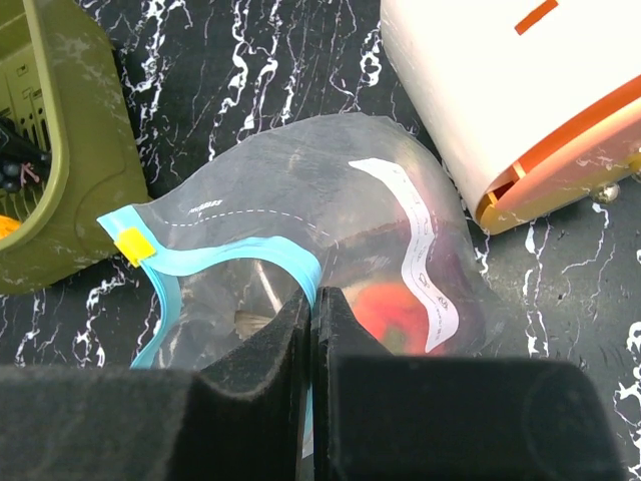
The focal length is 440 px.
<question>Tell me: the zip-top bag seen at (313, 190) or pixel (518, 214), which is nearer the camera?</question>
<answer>The zip-top bag seen at (313, 190)</answer>
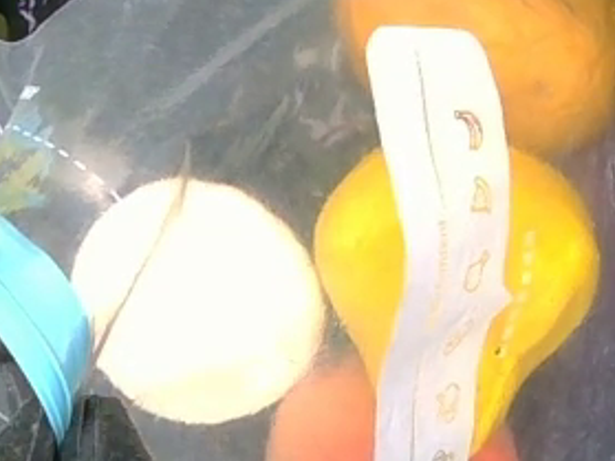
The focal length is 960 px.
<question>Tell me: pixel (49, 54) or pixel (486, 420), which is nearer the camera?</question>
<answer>Pixel (49, 54)</answer>
